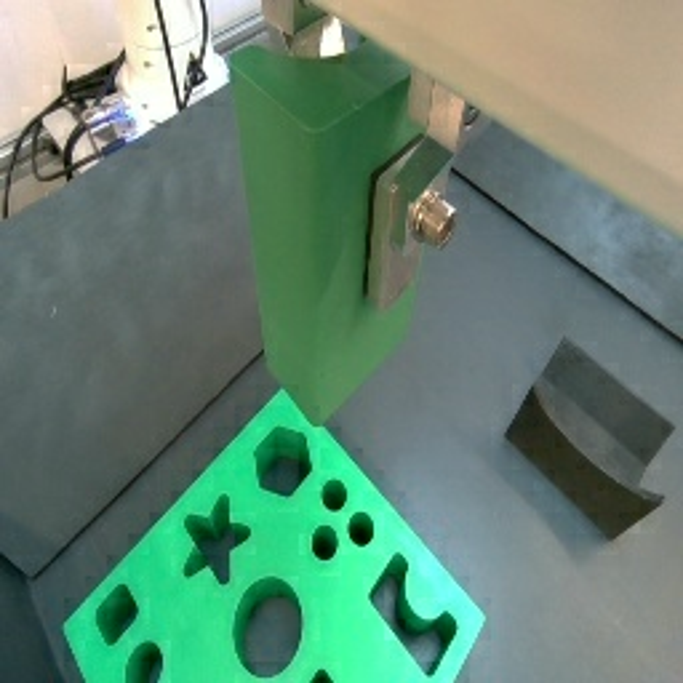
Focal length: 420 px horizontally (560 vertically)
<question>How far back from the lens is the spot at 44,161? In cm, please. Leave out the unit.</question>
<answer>82.2</answer>
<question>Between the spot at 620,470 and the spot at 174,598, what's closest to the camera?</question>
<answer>spot at 174,598</answer>
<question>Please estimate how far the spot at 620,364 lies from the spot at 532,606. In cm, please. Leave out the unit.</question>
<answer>25.3</answer>
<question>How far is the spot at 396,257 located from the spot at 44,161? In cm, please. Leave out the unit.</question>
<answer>94.1</answer>
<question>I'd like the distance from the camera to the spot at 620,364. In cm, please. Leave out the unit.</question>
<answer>48.6</answer>
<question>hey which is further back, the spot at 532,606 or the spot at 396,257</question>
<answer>spot at 532,606</answer>
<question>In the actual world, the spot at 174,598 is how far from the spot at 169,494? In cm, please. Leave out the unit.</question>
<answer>10.3</answer>
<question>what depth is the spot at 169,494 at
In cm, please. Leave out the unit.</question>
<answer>41.1</answer>
